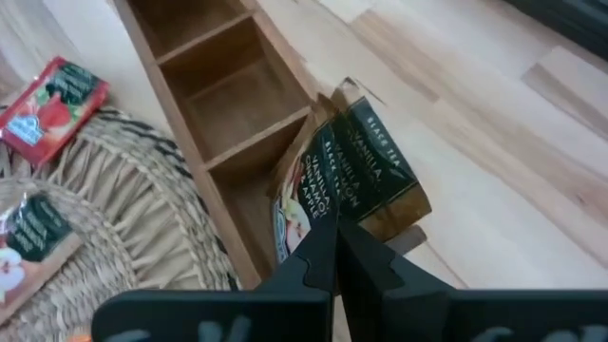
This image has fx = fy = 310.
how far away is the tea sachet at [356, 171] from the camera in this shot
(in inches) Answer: 4.8
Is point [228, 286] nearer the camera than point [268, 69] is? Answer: yes
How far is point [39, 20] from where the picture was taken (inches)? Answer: 10.7
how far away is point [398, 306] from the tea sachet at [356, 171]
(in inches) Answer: 2.9
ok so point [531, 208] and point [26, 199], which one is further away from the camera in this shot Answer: point [26, 199]
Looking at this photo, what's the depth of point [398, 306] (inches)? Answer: 2.1
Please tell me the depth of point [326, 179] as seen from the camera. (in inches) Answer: 4.9
